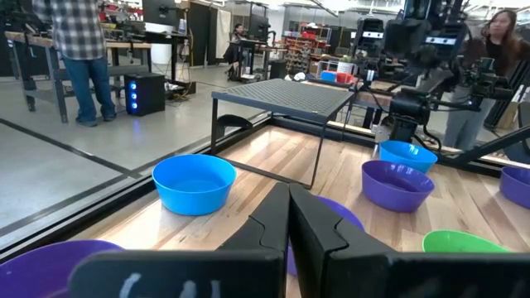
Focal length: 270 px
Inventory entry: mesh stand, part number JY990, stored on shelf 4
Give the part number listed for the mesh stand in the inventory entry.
The part number listed is JY990.
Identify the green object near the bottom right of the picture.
It is a green plastic bowl.
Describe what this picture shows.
A wrist or gripper camera looks over a wooden surface with several colourful plastic bowls and a black mesh stand, in a workshop-like space with people and equipment in the background.
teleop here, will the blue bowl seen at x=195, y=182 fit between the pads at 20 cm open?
yes
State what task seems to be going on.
Handling or arranging plastic bowls
